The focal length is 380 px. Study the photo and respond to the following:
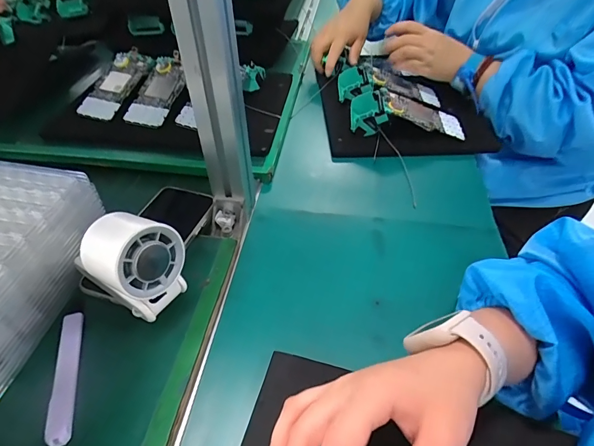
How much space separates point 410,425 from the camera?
208 millimetres

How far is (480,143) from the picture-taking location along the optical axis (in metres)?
0.551

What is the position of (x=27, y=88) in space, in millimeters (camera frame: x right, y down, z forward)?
(-527, -263, 734)

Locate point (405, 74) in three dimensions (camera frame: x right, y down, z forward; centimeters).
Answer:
(18.9, -25.9, 65.6)

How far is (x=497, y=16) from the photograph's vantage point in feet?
1.922

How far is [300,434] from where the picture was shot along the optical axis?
0.214 meters

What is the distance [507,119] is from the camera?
1.877 feet

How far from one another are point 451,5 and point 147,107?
1.658 ft

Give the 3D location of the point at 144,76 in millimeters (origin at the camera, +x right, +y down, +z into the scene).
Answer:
(-246, -236, 604)

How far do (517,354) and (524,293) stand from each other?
0.150 feet

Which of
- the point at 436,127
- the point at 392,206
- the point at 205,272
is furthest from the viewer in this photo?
the point at 436,127

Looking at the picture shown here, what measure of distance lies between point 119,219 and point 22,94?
2.041 feet

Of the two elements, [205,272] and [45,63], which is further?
[45,63]

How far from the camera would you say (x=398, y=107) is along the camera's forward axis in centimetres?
53.4

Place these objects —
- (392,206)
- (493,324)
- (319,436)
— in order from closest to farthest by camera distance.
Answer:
(319,436), (493,324), (392,206)

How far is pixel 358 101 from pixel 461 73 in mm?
166

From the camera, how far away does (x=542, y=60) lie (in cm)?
54.9

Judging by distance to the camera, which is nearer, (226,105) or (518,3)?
(226,105)

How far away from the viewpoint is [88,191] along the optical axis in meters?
0.385

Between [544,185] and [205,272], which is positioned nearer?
[205,272]

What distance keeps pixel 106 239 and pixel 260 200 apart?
0.693 feet

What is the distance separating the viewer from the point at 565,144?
1.778 ft

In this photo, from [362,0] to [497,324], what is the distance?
0.596 metres
